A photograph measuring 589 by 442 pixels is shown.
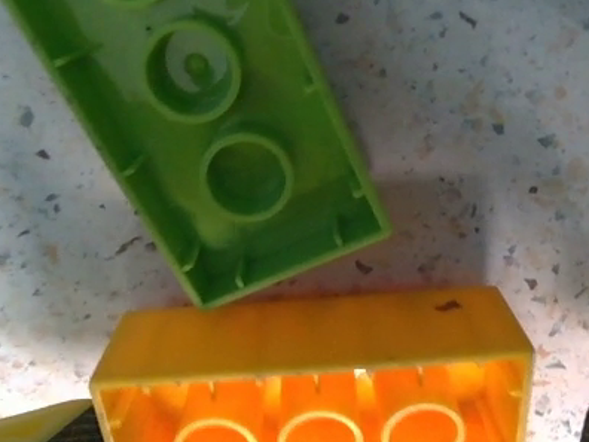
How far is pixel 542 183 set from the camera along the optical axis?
94 millimetres

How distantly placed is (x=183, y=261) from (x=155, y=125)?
0.020 m

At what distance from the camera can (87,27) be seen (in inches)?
3.04

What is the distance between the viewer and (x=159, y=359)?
0.286 feet

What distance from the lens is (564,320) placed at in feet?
0.345

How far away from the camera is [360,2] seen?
0.083 m

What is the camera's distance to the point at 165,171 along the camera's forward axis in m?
0.084

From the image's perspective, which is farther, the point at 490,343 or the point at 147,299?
the point at 147,299

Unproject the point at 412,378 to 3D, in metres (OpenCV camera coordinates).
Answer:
(0.018, 0.024, 0.087)

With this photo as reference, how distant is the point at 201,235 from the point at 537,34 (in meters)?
0.059

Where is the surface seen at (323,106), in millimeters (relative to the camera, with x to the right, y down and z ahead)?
(4, -16, 81)

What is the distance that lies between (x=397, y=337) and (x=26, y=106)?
6.6 centimetres

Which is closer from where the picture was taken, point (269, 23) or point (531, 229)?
point (269, 23)

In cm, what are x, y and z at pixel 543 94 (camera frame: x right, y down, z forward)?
(3.9, -2.0, 8.8)

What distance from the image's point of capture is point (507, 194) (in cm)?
9.5

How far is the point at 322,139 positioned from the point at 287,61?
0.039ft

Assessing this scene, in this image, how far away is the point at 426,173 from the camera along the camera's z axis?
0.094 m

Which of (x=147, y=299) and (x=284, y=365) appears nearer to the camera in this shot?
(x=284, y=365)

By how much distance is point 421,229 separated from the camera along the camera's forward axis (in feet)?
0.321

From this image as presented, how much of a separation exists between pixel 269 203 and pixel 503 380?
45mm

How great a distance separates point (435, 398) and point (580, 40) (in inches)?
2.31
